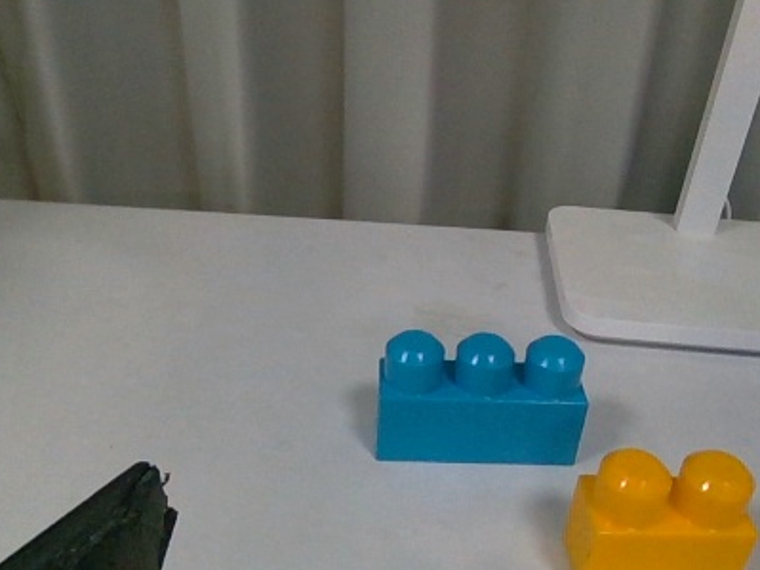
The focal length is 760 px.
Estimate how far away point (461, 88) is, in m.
0.61
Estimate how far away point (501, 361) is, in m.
0.34
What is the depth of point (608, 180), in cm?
61.2
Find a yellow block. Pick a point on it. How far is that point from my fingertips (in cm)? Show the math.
Where the fingertips would meet: pixel (478, 490), depth ≈ 10.2 cm
Yellow block: pixel (654, 532), depth ≈ 28.3 cm
Ahead = object depth - fingertip depth = 28.3 - 10.2 = 18.1 cm
Right of the fingertips ≈ 8.4 cm
Down from the fingertips ≈ 4.9 cm
Straight-line distance = √(ahead² + right² + down²) = √(18.1² + 8.4² + 4.9²) = 20.5 cm
